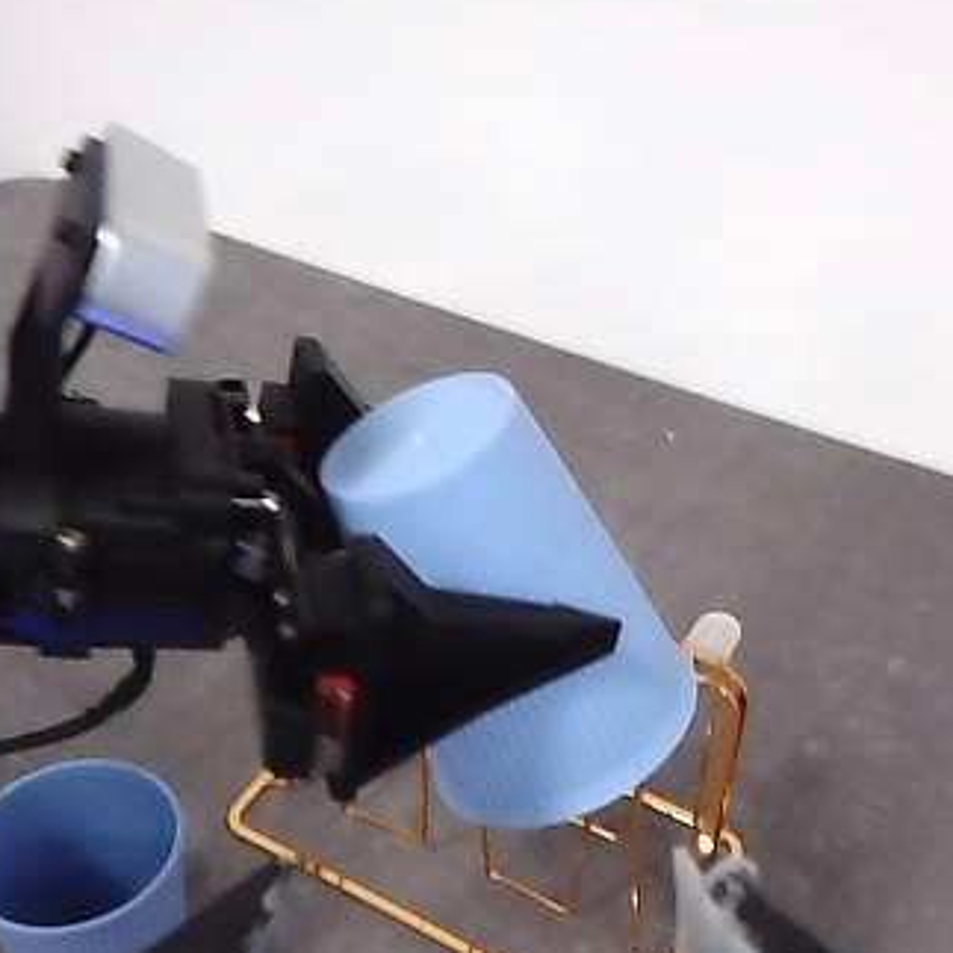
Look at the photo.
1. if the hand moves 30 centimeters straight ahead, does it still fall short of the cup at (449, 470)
no
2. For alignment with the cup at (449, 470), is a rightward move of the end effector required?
no
